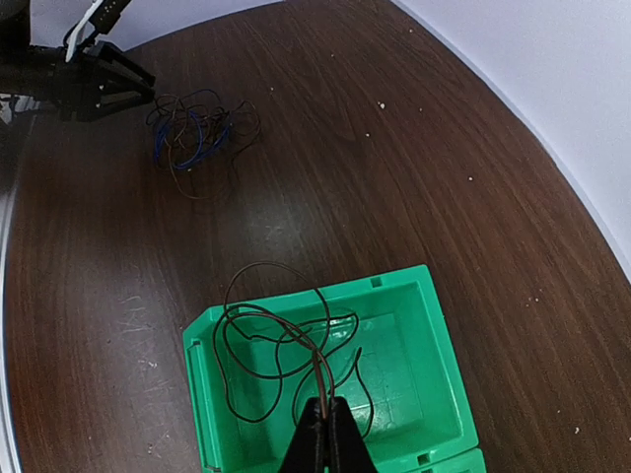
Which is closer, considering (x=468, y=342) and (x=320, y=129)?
(x=468, y=342)

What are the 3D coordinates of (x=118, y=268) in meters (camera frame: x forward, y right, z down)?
(0.295, -0.203, 0.034)

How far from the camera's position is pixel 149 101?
314 millimetres

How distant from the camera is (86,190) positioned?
0.342 meters

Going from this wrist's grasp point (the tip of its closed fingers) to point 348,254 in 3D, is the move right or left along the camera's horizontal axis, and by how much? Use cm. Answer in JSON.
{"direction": "right", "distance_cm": 2.3}

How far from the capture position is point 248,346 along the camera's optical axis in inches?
10.17

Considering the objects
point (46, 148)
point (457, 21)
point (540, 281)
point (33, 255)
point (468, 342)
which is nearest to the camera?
point (468, 342)

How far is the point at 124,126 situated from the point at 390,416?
1.514 ft

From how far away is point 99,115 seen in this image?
285mm

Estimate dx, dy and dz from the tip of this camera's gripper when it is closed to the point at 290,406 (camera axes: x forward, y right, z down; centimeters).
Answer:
(14.5, -2.5, 8.0)

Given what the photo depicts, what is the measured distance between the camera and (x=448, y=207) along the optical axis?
1.034 ft

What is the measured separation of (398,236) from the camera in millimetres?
302

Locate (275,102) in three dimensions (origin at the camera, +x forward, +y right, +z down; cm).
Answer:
(38.8, -5.5, -16.2)

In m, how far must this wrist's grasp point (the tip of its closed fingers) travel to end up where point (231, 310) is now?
0.119

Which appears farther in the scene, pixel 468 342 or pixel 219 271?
pixel 219 271

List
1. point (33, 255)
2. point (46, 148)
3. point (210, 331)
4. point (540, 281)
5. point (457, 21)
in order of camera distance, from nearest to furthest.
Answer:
1. point (210, 331)
2. point (540, 281)
3. point (33, 255)
4. point (46, 148)
5. point (457, 21)

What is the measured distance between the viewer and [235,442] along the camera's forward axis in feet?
0.679

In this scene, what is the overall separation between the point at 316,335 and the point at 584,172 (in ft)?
1.234

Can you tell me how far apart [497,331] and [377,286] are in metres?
0.144

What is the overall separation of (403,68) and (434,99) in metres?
0.072

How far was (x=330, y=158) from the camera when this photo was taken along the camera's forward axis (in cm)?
34.5

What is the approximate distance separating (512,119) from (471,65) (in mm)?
123

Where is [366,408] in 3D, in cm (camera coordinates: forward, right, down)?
(23.4, 3.6, 13.5)

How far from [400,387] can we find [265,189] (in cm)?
22.2

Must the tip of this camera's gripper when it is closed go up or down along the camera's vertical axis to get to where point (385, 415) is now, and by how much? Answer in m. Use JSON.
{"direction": "down", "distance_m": 0.086}

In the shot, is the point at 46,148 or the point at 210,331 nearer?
the point at 210,331

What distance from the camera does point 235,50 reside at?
0.452 m
